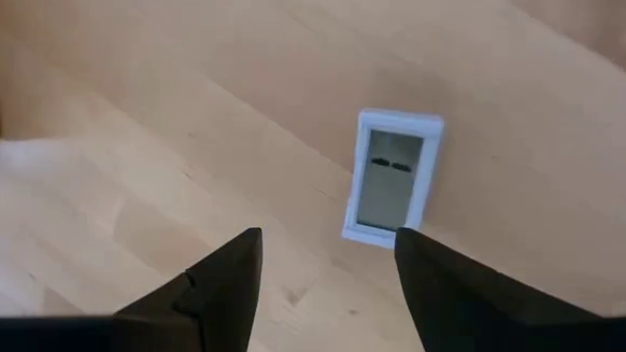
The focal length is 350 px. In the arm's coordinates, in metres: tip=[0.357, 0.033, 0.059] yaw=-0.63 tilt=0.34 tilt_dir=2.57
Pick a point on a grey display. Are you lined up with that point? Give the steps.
Grey display: pixel (395, 177)
Spot straight below the gripper: (366, 177)
Error right in the image ≈ 0.012 m
Error up in the image ≈ 0.002 m
Image right, in the arm's axes = (cos(yaw), sin(yaw)) = (cos(-0.63), sin(-0.63)) = (0.808, -0.589)
Image up, in the arm's axes = (-sin(yaw), cos(yaw)) = (0.589, 0.808)
Move = error right × image right + error up × image up = 0.012 × (0.808, -0.589) + 0.002 × (0.589, 0.808) = (0.011, -0.005) m
Goal = tip + move = (0.357, 0.033) + (0.011, -0.005) = (0.368, 0.028) m
Length of the move = √(0.011² + (-0.005)²) = 0.012 m
Lined up (within 0.02 m)? 0.012 < 0.02, so yes
